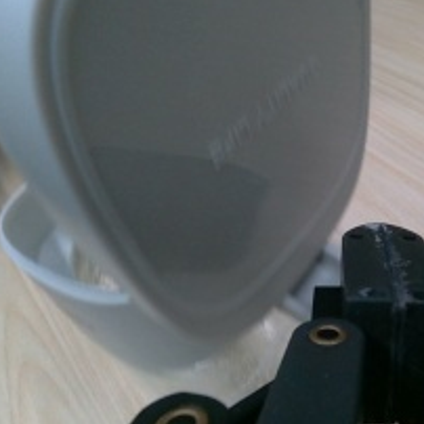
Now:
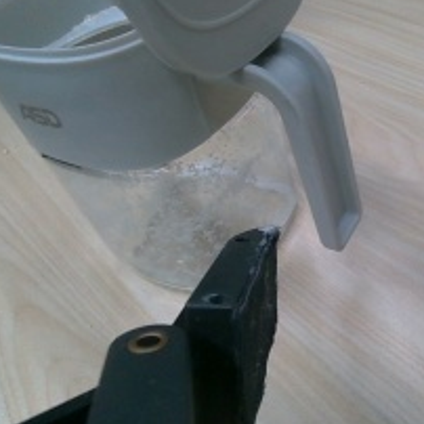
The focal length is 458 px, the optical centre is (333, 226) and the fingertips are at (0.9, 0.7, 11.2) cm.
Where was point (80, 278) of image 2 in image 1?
[109, 399]
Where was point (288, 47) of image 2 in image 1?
[327, 258]
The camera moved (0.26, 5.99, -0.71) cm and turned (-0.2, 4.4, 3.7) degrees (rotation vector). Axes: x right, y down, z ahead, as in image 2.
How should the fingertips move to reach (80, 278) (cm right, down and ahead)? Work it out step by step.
Match in image 1: (109, 399)
Lens distortion: small
With the camera's turn undone = (109, 399) rotated by (0.2, -4.4, -3.7) degrees = (76, 420)
Parallax in y = 420 - 278 = 142 px
Pixels from centre = 420 - 226 = 194 px
Depth = (focal length · move down - pixels from centre · move ahead) / parallax = (458 · 5.99 - 194 · (-0.71)) / 142 = (2743.42 - (-137.74)) / 142 = 2881.16 / 142 = 20.3 cm
Right of the camera = (x - centre x) · depth / focal length = (80 - 333) · 20.3 / 458 = -11.2 cm
Down from the camera = (y - centre y) · depth / focal length = (278 - 226) · 20.3 / 458 = 2.3 cm
From the fingertips = (right, down, depth) - fingertips = (-11.2, 2.3, 20.3) - (0.9, 0.7, 11.2) = (-12.1, 1.6, 9.1) cm
Would the fingertips close on that exact spot? no
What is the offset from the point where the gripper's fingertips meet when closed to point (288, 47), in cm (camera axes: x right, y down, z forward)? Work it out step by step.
Match in image 1: (327, 258)
Lens distortion: small
With the camera's turn undone = (327, 258) rotated by (0.2, -4.4, -3.7) degrees = (294, 258)
Parallax in y = 258 - 47 = 211 px
Pixels from centre = 258 - 226 = 32 px
Depth = (focal length · move down - pixels from centre · move ahead) / parallax = (458 · 5.99 - 32 · (-0.71)) / 211 = (2743.42 - (-22.72)) / 211 = 2766.14 / 211 = 13.1 cm
Right of the camera = (x - centre x) · depth / focal length = (288 - 333) · 13.1 / 458 = -1.3 cm
Down from the camera = (y - centre y) · depth / focal length = (47 - 226) · 13.1 / 458 = -5.1 cm
From the fingertips = (right, down, depth) - fingertips = (-1.3, -5.1, 13.1) - (0.9, 0.7, 11.2) = (-2.2, -5.8, 1.9) cm
Would the fingertips close on that exact spot? no
